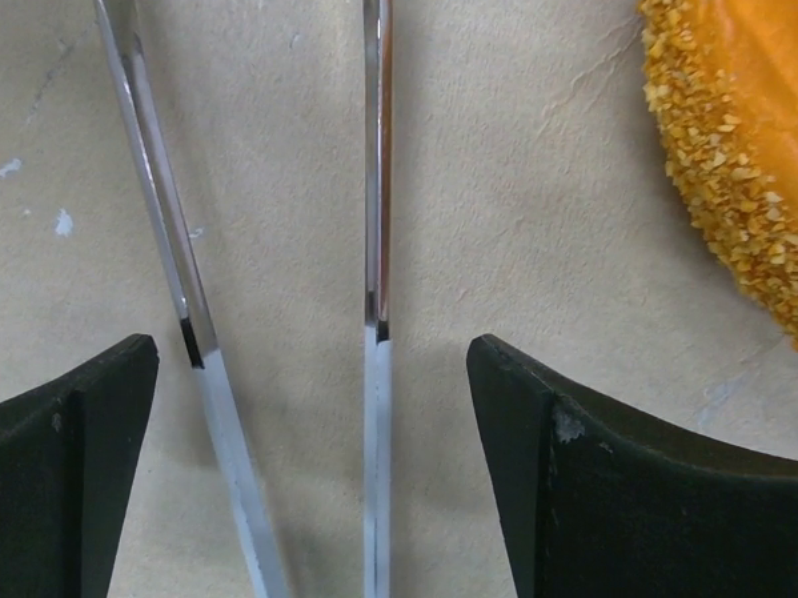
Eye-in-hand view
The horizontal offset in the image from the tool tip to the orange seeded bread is 77 mm to the right.
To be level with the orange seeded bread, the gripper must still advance 13 mm.
